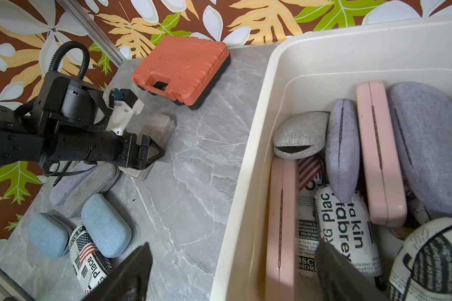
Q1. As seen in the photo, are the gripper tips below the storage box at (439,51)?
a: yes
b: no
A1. a: yes

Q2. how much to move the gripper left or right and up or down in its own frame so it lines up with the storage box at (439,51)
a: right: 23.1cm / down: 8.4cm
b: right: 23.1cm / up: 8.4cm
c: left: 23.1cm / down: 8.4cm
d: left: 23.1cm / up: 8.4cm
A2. b: right: 23.1cm / up: 8.4cm

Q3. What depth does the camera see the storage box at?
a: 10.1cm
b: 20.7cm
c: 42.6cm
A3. b: 20.7cm

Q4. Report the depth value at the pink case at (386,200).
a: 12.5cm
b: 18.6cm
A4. b: 18.6cm

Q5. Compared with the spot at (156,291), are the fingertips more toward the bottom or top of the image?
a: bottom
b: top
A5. b: top

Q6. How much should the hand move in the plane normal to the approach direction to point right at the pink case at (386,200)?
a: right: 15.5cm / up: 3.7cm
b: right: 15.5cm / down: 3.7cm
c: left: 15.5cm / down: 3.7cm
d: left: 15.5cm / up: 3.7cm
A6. b: right: 15.5cm / down: 3.7cm

